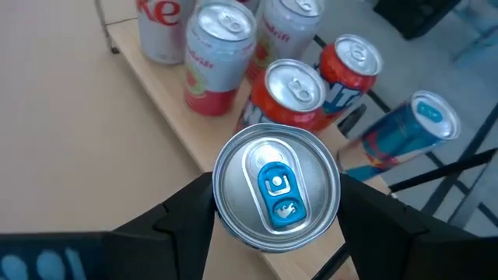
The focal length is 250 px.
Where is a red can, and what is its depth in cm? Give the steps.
Location: (288, 93)
Edge pixels: (251, 94), (325, 95)
Apparent span = sqrt((325 - 251)**2 + (95 - 94)**2) = 74 px
Real span ~ 6.4 cm
Depth = focal length * real span / apparent span = 250 * 6.4 / 74 = 21.6 cm
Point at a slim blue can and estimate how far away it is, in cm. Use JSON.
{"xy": [421, 124], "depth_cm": 22.2}
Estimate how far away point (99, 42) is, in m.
0.348
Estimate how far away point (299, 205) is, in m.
0.097
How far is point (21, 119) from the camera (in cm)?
27.7
